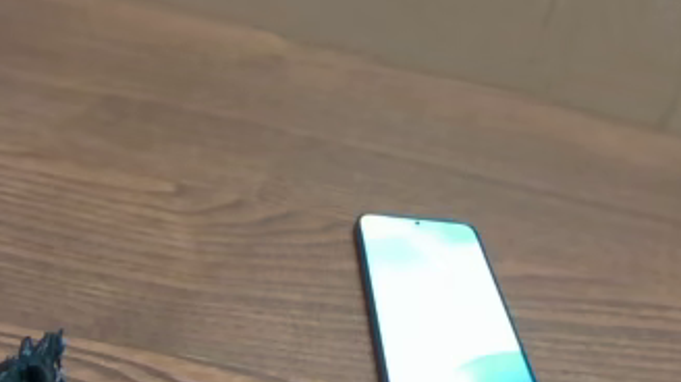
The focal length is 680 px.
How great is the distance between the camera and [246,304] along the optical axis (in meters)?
0.336

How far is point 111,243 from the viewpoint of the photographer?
13.78 inches

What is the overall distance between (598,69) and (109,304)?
47.3 centimetres

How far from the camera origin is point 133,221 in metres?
0.367

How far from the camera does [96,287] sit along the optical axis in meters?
0.326

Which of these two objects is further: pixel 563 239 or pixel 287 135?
pixel 287 135

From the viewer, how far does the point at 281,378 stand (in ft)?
0.999

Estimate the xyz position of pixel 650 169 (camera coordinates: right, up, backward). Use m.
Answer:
(0.262, 0.018, -0.551)

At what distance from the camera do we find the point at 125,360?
0.296 meters

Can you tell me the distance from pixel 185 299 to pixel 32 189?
0.111 m

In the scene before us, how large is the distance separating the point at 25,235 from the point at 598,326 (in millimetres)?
306

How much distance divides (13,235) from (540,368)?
0.882 ft

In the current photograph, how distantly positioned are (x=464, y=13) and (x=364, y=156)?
199 millimetres

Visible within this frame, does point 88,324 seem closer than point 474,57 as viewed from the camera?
Yes

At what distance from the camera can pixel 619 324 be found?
14.98 inches

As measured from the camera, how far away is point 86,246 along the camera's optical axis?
0.345 metres

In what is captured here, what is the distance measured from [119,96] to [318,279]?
20.5 centimetres

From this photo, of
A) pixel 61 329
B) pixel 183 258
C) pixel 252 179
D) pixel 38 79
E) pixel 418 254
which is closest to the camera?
pixel 61 329

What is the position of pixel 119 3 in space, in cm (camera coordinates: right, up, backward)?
(-18.9, 16.2, -58.3)

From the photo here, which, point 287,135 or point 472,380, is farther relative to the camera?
point 287,135

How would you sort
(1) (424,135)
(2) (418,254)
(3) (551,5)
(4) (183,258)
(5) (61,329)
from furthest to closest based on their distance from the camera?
1. (3) (551,5)
2. (1) (424,135)
3. (2) (418,254)
4. (4) (183,258)
5. (5) (61,329)

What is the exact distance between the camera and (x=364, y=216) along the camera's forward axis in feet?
1.303

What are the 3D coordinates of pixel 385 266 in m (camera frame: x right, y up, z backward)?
(0.025, -0.040, -0.366)
